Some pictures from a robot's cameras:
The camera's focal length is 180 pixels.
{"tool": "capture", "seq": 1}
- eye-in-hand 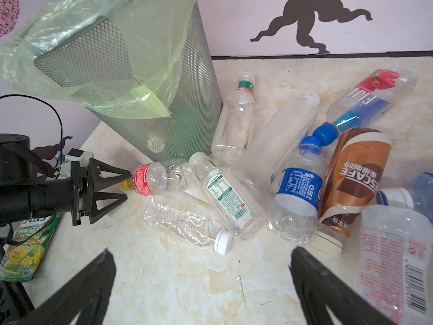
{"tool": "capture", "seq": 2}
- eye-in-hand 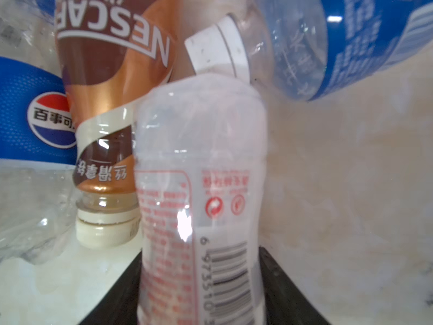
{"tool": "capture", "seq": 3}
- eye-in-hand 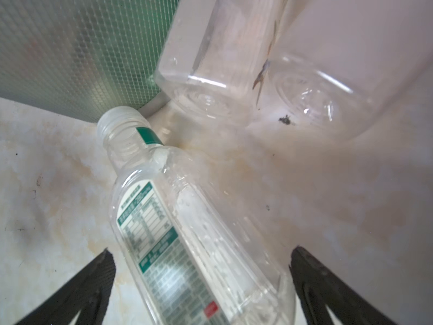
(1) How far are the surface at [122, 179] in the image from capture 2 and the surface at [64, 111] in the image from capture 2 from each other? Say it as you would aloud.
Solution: two inches
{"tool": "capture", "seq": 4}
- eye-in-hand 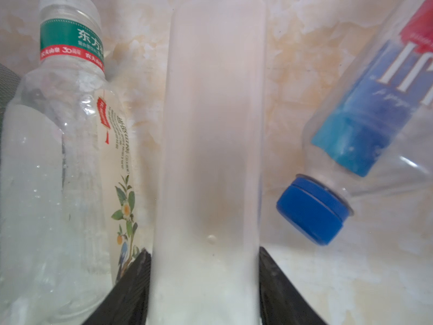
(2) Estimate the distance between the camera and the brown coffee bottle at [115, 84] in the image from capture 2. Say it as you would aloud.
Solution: three inches
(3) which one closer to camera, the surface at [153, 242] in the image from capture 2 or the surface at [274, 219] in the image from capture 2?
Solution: the surface at [153, 242] in the image from capture 2
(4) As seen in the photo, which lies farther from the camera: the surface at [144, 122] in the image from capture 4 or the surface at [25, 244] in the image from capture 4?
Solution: the surface at [144, 122] in the image from capture 4
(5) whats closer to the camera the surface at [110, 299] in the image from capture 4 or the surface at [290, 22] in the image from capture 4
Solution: the surface at [110, 299] in the image from capture 4
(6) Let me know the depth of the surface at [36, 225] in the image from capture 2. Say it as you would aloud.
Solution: five inches
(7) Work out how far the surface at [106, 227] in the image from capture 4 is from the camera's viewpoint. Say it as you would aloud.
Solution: four inches
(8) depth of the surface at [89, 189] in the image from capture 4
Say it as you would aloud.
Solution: four inches
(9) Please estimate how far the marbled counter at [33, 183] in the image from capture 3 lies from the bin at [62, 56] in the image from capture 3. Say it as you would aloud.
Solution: eight inches
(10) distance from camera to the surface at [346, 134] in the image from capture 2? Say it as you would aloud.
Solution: four inches
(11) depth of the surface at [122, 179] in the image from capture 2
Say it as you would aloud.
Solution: three inches
